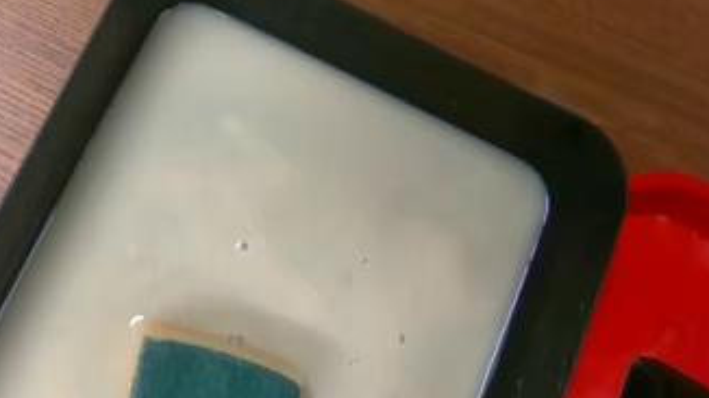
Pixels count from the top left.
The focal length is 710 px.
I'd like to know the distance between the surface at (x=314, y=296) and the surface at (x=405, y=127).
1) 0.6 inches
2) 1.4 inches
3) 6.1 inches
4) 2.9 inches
4
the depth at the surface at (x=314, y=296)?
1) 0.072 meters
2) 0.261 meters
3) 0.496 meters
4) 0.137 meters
2
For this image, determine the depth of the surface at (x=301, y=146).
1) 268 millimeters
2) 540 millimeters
1
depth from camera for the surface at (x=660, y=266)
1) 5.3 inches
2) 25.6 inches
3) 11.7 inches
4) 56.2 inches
3
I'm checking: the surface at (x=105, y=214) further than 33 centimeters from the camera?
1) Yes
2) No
2
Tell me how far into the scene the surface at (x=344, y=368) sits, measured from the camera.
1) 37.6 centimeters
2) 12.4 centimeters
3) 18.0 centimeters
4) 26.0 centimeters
4
